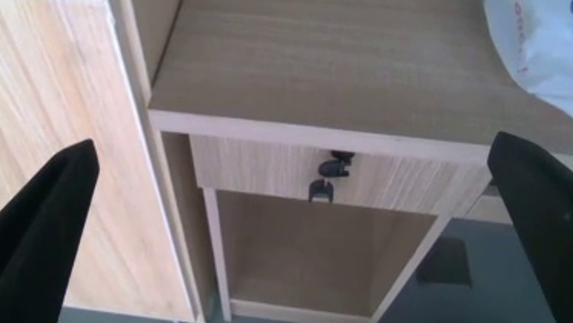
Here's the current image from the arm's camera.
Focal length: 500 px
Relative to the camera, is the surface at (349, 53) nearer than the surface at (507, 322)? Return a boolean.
True

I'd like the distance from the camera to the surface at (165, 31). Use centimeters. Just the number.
47.6

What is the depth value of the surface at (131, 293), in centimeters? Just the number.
85.0

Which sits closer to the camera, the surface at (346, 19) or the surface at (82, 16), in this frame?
surface at (82, 16)

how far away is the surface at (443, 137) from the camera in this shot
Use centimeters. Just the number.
43.6

